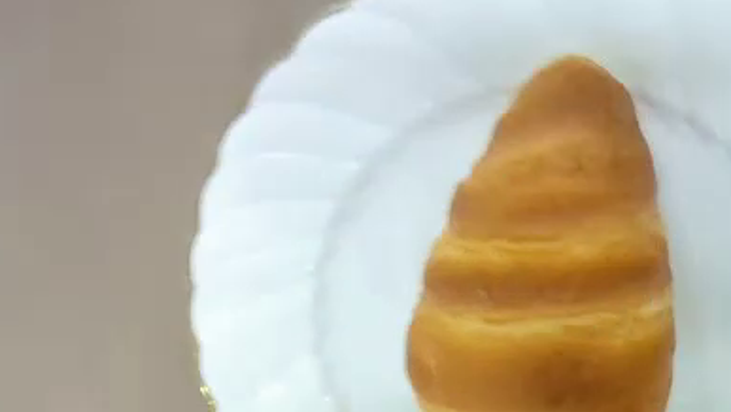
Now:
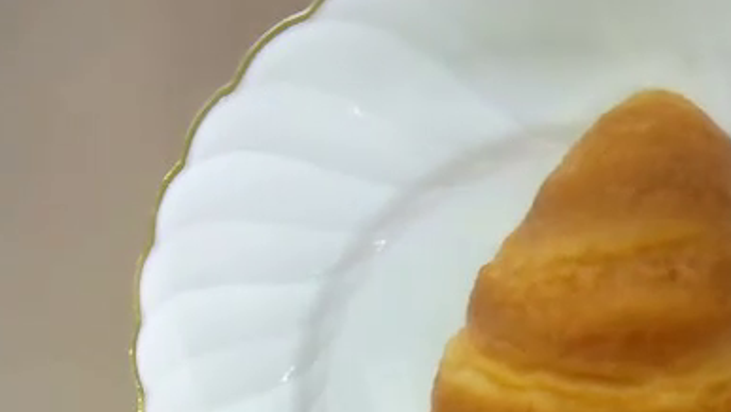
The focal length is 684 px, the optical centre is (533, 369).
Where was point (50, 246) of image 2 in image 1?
[119, 185]
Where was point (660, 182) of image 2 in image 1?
[573, 110]
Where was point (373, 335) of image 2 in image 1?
[376, 239]
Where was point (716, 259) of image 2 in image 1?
[612, 160]
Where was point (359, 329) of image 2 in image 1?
[367, 235]
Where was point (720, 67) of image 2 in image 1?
[618, 41]
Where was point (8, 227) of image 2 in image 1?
[83, 171]
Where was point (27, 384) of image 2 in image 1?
[81, 306]
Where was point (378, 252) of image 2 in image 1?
[383, 175]
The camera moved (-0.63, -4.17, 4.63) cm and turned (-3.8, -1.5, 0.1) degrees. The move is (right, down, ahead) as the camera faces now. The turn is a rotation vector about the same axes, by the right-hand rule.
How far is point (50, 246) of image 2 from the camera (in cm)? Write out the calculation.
Match in image 1: (119, 185)
Lens distortion: too large to triangulate
Estimated depth ≈ 14.6 cm
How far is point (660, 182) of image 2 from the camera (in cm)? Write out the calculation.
Match in image 1: (573, 110)
Lens distortion: too large to triangulate
Estimated depth ≈ 10.0 cm
